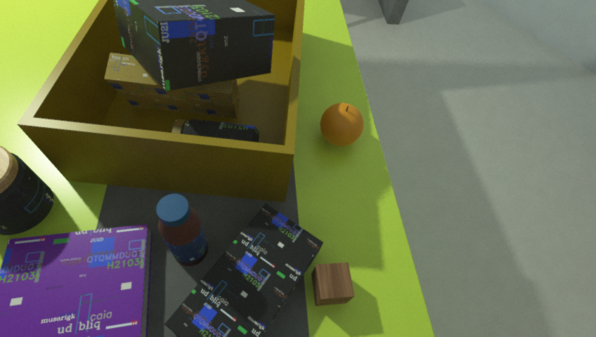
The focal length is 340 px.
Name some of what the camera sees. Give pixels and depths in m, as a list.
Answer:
- cube [332,283]: 0.390 m
- box [248,280]: 0.383 m
- bottle [181,229]: 0.341 m

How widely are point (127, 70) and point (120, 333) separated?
1.054ft

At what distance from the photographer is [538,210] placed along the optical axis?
1.461 metres

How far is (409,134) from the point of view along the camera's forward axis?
1612 millimetres

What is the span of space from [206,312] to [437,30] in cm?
224.6

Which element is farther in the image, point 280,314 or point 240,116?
point 240,116

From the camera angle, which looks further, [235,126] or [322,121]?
[322,121]

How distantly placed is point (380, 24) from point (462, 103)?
719 millimetres

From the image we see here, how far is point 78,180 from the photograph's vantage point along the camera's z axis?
461 mm

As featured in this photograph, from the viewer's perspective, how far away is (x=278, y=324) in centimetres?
39.6

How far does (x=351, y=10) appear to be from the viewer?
212.3 cm

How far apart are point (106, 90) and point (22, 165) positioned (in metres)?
0.178

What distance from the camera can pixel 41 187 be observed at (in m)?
0.413

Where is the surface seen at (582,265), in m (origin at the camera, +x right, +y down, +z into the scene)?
(1.131, 0.386, 1.341)

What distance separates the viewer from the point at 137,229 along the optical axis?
0.412 m

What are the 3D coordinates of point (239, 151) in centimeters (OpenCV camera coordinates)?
(-6.7, -2.0, 38.4)

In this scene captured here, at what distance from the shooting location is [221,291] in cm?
37.4

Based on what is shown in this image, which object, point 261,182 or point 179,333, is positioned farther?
point 261,182
